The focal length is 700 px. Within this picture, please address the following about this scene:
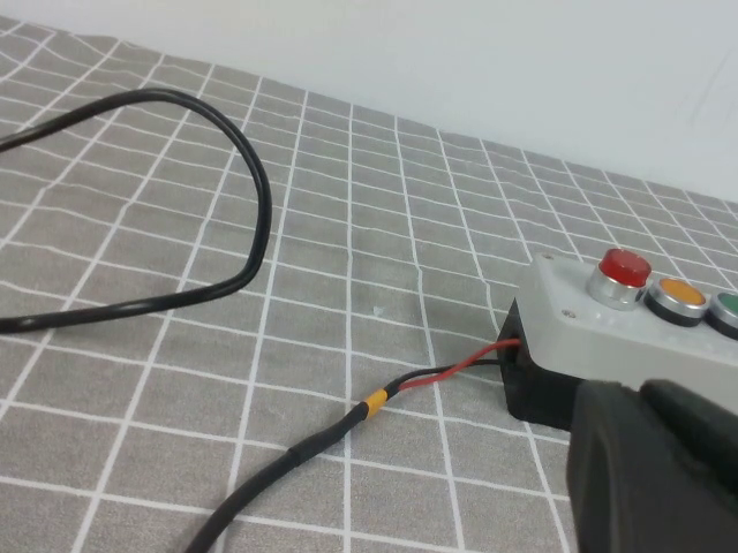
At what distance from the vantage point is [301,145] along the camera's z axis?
61.4cm

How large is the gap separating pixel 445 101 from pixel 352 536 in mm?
546

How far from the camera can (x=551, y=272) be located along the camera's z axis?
0.371m

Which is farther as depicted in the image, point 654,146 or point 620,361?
point 654,146

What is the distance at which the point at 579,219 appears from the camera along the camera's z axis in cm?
63.2

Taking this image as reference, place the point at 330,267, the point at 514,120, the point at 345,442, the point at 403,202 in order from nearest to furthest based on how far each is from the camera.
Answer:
the point at 345,442 < the point at 330,267 < the point at 403,202 < the point at 514,120

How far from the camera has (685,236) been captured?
2.165 ft

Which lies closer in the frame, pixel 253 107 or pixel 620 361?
pixel 620 361

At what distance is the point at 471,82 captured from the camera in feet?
2.355

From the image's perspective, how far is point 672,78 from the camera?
2.340ft

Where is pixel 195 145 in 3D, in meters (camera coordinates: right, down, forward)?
(-0.132, -0.111, 0.557)

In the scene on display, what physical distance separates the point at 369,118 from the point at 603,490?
663 mm

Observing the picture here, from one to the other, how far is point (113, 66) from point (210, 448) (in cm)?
47.2

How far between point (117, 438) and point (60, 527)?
0.046 metres

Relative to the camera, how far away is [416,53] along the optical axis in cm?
70.2

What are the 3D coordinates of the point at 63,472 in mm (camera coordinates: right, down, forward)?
(-114, 72, 271)

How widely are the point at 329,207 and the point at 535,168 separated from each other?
0.953 ft

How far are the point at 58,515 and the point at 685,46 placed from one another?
0.691 metres

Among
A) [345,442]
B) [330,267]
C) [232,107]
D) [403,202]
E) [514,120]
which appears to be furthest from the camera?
[514,120]

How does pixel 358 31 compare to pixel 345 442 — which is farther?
pixel 358 31

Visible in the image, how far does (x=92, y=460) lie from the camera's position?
10.97 inches

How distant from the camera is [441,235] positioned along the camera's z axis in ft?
1.750

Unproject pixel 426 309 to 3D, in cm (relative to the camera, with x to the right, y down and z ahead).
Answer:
(4.0, 1.5, 43.6)
